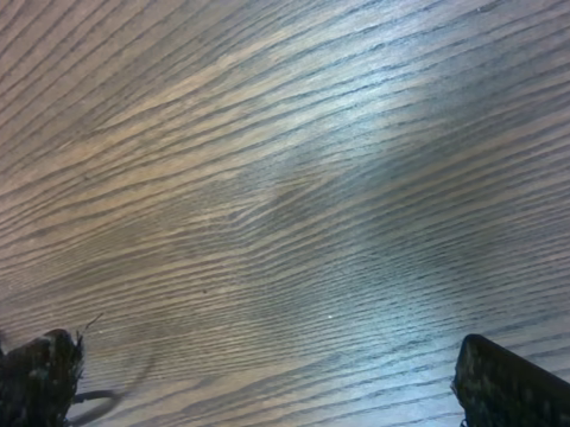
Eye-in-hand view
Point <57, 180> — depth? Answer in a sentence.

It's roughly 23.4 cm from the lens.

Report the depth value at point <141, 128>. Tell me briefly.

Around 20.7 cm.

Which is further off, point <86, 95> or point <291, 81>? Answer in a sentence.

The farther one is point <86, 95>.

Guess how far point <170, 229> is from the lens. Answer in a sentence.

The depth is 21.9 cm.

